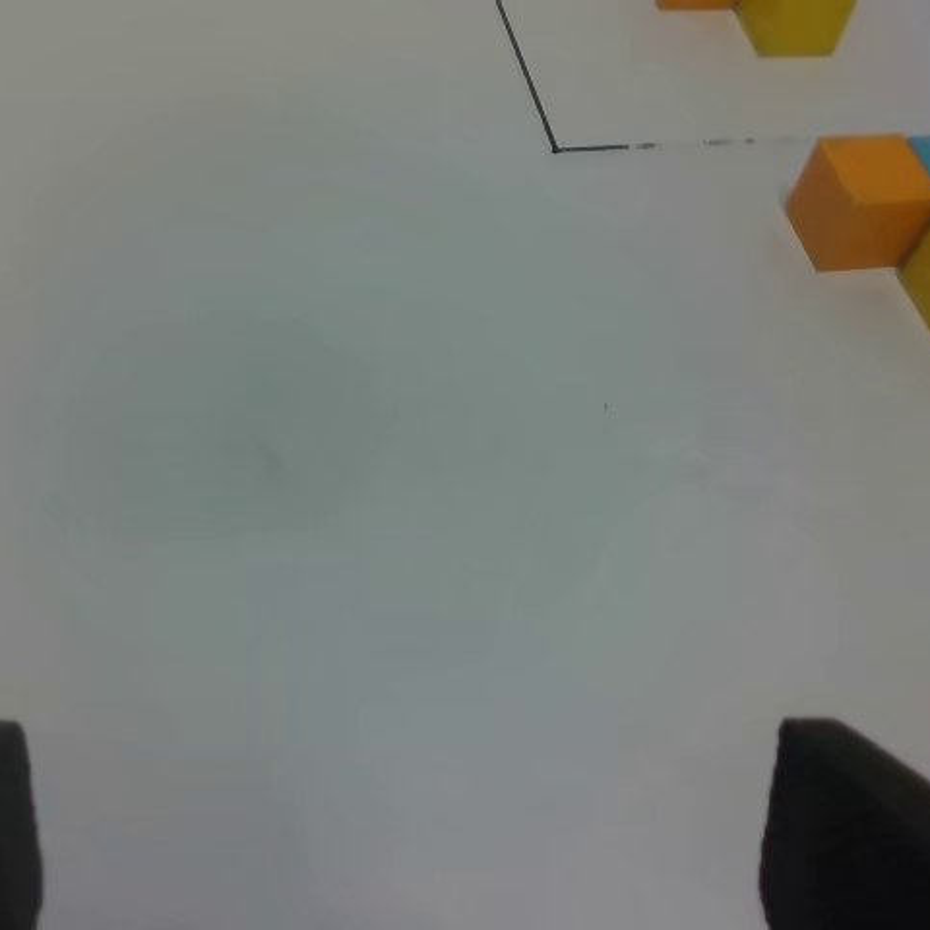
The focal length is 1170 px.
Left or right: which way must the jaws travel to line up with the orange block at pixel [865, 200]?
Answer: right
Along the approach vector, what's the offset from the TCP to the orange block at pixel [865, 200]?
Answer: 0.368 meters
